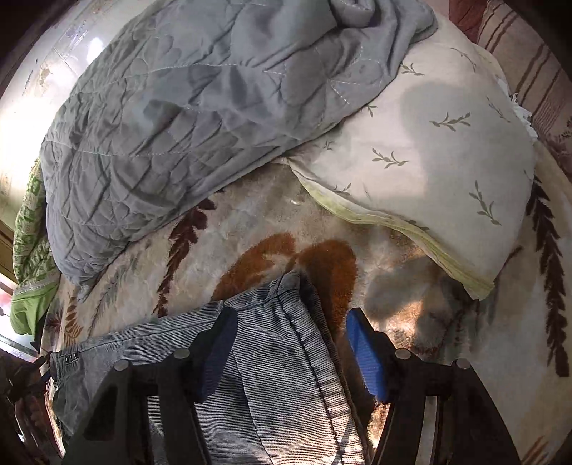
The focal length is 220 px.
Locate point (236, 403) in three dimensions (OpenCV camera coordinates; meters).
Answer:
(-0.036, 0.103, 0.121)

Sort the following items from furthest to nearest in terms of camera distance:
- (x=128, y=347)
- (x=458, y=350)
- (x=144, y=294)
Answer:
1. (x=144, y=294)
2. (x=128, y=347)
3. (x=458, y=350)

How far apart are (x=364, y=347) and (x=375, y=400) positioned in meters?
0.047

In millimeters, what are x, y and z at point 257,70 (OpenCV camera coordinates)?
(-20, -113, 101)

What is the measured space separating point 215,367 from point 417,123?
169 millimetres

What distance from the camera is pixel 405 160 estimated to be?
0.112 meters

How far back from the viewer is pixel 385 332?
0.115m

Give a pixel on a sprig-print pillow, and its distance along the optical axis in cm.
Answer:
(429, 150), 9.9 cm

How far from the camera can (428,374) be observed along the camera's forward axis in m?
0.061

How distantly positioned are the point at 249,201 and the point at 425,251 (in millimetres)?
155

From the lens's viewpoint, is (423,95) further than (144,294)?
No

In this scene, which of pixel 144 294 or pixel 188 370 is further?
pixel 144 294

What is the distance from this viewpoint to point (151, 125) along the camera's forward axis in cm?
12.4

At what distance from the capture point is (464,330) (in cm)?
9.4

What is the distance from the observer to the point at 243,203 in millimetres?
201

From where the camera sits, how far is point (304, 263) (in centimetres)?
16.0

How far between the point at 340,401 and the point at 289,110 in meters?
0.181

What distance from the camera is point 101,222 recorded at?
0.590ft

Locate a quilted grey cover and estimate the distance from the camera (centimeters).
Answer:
(185,118), 12.5 centimeters
